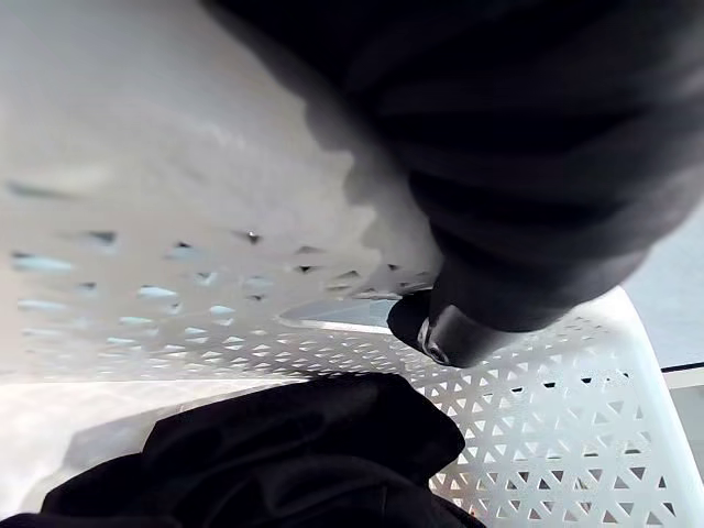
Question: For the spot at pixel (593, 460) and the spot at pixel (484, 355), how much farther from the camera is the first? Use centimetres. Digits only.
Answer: 7.9

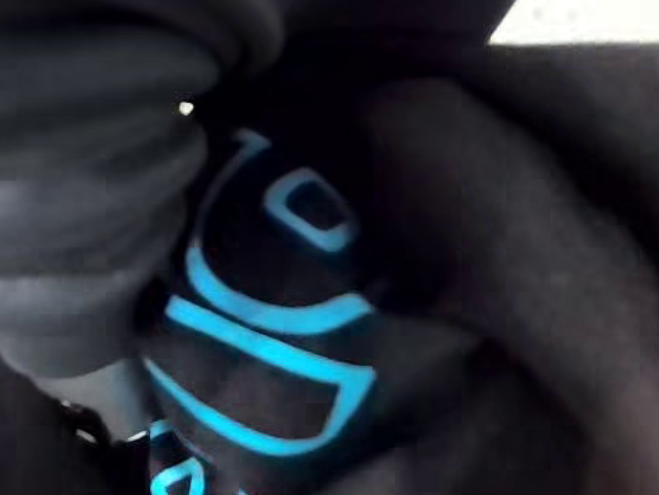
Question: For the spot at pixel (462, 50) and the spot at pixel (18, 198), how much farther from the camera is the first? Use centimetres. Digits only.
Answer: 3.2

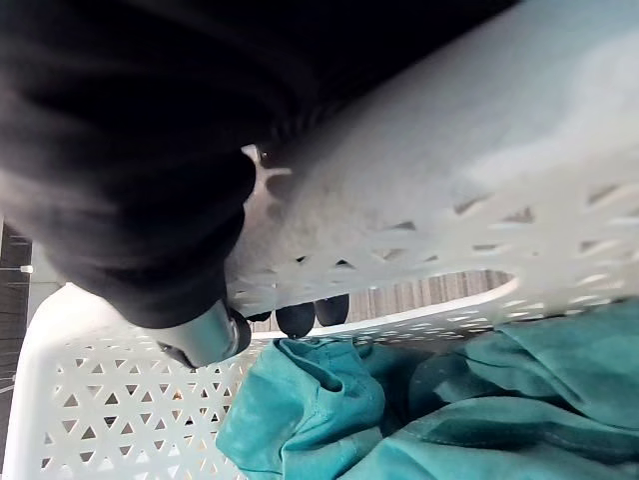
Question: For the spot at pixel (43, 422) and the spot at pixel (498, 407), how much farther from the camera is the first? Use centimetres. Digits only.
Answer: 2.1

